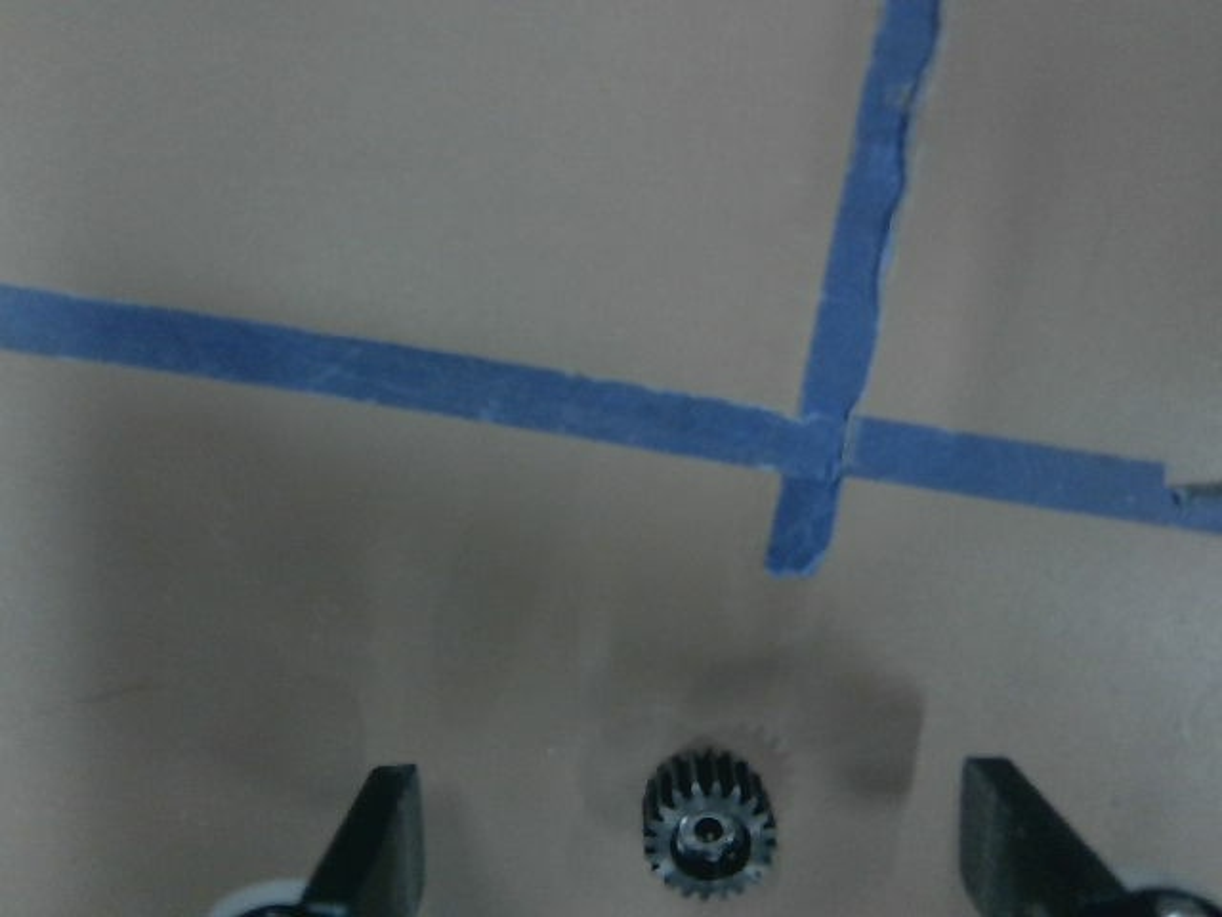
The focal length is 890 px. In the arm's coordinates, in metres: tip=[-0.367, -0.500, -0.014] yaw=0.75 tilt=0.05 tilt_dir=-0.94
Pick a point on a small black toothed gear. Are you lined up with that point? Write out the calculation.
Small black toothed gear: at (711, 822)
Spot straight below the gripper: (684, 779)
Gap right in the picture ≈ 0.003 m
Gap up in the picture ≈ 0.000 m
Picture right, in the arm's axes = (cos(yaw), sin(yaw)) = (cos(0.75), sin(0.75)) = (0.732, 0.682)
Picture up, in the arm's axes = (-sin(yaw), cos(yaw)) = (-0.682, 0.732)
Move = gap right × picture right + gap up × picture up = 0.003 × (0.732, 0.682) + 0.000 × (-0.682, 0.732) = (0.002, 0.002) m
Target = tip + move = (-0.367, -0.500) + (0.002, 0.002) = (-0.365, -0.498) m
Distance to move = √(0.002² + 0.002²) = 0.003 m
Lined up (within 0.02 m)? 0.003 < 0.02, so yes
